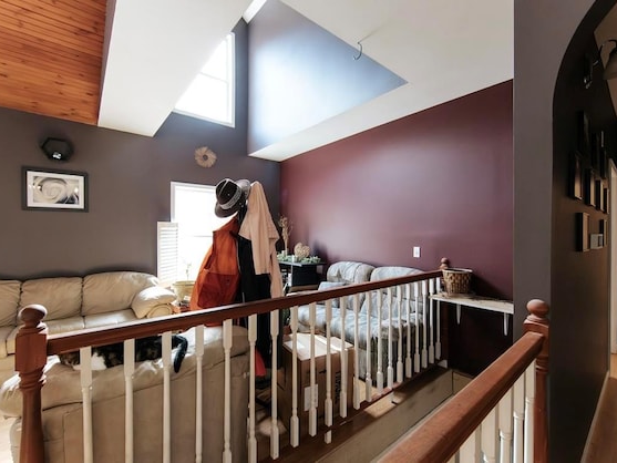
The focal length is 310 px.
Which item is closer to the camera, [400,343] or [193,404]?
[193,404]

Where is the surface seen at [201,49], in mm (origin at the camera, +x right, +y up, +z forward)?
(-803, 1363, 2304)

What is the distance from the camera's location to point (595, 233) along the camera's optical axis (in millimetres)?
2211

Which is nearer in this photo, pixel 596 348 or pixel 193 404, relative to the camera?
pixel 193 404

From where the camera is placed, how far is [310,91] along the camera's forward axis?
12.9ft

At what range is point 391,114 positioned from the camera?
138 inches

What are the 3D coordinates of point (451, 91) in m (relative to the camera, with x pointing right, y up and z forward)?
(1.36, 1.33, 2.93)

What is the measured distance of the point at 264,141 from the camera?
4.86 m

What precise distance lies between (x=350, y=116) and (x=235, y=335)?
2.82 meters

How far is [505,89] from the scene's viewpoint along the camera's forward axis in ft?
8.93

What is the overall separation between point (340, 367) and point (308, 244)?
120 inches

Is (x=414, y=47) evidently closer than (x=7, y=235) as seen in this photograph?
Yes

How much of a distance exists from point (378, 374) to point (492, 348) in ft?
4.02

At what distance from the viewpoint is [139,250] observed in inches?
169

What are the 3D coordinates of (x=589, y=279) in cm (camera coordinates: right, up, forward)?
(188, -32, 205)

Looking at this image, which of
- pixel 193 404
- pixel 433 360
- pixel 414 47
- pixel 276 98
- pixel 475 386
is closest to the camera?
pixel 475 386

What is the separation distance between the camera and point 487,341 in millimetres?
2817

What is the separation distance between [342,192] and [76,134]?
351 centimetres

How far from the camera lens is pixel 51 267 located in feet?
12.2

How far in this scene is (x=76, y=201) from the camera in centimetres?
389

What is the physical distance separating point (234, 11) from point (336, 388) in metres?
2.54

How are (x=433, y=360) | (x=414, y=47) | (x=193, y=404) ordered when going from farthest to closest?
(x=433, y=360) → (x=414, y=47) → (x=193, y=404)

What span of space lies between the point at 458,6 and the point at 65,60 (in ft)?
11.9
